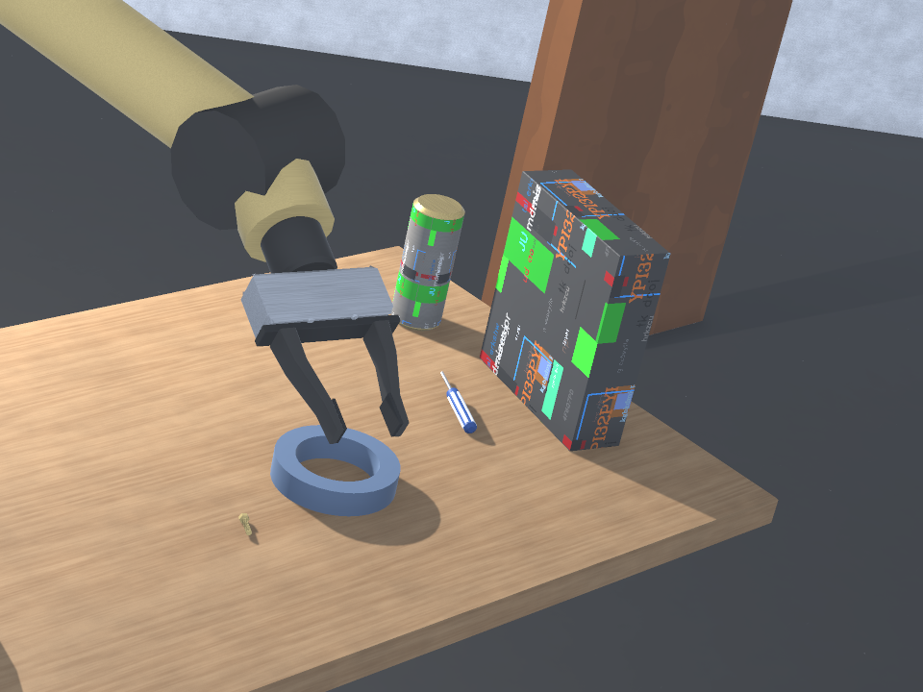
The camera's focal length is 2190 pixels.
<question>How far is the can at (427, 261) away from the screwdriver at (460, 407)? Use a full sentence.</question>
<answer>The segment joining the can at (427, 261) and the screwdriver at (460, 407) has a length of 19 cm.</answer>
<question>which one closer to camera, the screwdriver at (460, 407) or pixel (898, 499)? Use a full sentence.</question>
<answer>The nearer to the camera, of the screwdriver at (460, 407) and pixel (898, 499), is the screwdriver at (460, 407).</answer>
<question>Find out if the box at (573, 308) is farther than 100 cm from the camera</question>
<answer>yes</answer>
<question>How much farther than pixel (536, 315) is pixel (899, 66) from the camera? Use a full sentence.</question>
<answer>Along the depth axis, pixel (899, 66) lies beyond pixel (536, 315) by 331 cm.</answer>
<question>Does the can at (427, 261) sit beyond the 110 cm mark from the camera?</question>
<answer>yes</answer>
